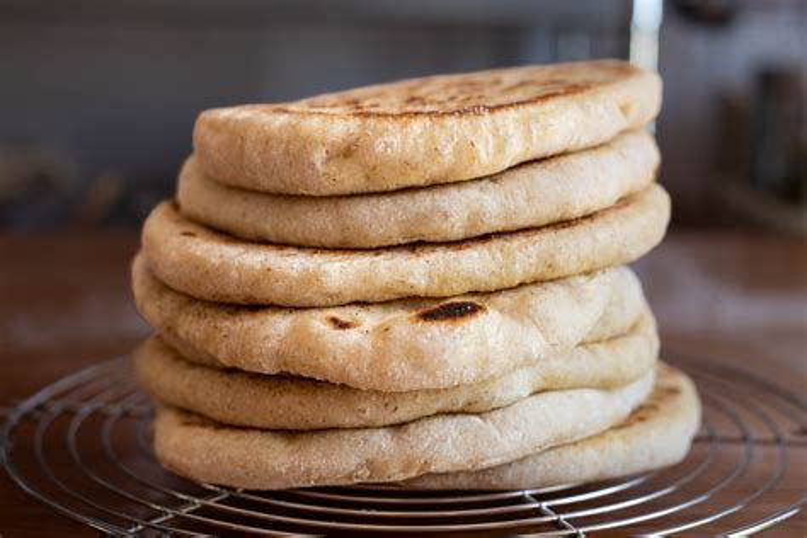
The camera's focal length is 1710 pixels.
viewer distance to the flatbread at (x=394, y=268):
0.539 m.
the bottom flatbread at (x=389, y=443) z-depth:
0.543 m.
Euclidean distance the stack of flatbread at (x=414, y=286) to the spot at pixel (x=446, y=280):
0.011 m.
depth reading for the spot at pixel (x=361, y=240):
0.550 m.
depth to the stack of flatbread at (x=414, y=286):
0.540 m.
